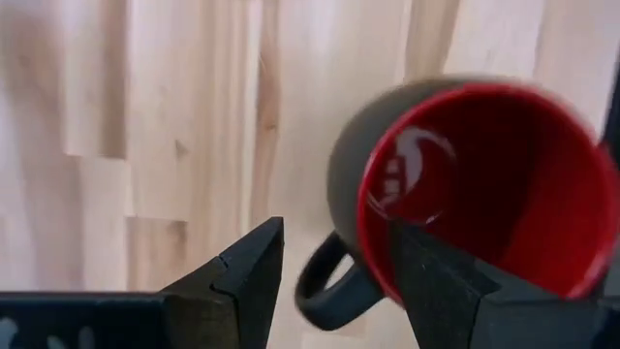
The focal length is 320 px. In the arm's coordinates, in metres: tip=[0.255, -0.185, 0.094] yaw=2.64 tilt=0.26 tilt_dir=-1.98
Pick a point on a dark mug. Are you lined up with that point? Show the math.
Dark mug: pixel (466, 158)
Where the gripper would land: (331, 192)
Offset right in the picture ≈ 0.075 m
Offset up in the picture ≈ 0.023 m
Picture right, in the arm's axes = (cos(yaw), sin(yaw)) = (cos(2.64), sin(2.64)) = (-0.877, 0.481)
Picture up, in the arm's axes = (-sin(yaw), cos(yaw)) = (-0.481, -0.877)
Move = offset right × picture right + offset up × picture up = 0.075 × (-0.877, 0.481) + 0.023 × (-0.481, -0.877) = (-0.077, 0.016) m
New position = tip + move = (0.255, -0.185) + (-0.077, 0.016) = (0.178, -0.169) m
Distance to move = √((-0.077)² + 0.016²) = 0.079 m
Lined up (within 0.02 m)? 0.079 ≥ 0.02, so no
